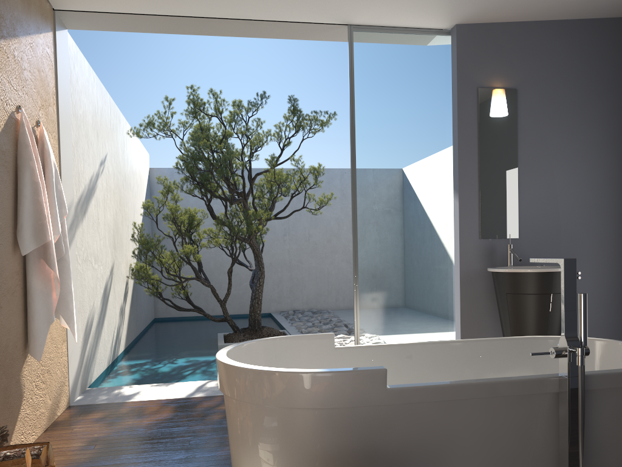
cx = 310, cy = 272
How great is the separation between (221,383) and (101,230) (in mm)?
3897

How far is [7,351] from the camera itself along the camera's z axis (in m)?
2.95

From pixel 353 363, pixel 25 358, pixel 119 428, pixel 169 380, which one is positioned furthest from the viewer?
pixel 169 380

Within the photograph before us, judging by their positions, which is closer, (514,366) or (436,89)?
(514,366)

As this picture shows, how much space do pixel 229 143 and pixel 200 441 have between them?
4387mm

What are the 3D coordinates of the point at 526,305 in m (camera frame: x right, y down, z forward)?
(1.61, 0.25, 4.01)

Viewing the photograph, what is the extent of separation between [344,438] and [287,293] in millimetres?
8420

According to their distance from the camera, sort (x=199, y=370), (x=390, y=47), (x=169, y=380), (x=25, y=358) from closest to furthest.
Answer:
1. (x=25, y=358)
2. (x=390, y=47)
3. (x=169, y=380)
4. (x=199, y=370)

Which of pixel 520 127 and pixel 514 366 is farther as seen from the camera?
pixel 520 127

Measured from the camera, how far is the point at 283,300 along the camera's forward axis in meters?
10.3

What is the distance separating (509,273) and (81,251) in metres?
3.54

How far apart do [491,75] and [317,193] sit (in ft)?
19.7

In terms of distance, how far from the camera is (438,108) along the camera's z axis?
4595 millimetres

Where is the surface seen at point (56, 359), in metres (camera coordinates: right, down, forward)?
(-1.82, 0.62, 3.83)

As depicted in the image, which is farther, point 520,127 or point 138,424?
point 520,127

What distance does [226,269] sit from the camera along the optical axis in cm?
1012

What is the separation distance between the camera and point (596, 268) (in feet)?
15.7

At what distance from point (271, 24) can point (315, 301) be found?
21.6 ft

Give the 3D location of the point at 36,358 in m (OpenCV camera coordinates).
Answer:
(-1.65, 0.52, 3.23)

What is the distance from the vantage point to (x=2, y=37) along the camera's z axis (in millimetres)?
3024

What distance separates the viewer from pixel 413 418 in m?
1.97

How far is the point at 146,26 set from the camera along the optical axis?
436 cm

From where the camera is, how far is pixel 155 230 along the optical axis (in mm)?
9869
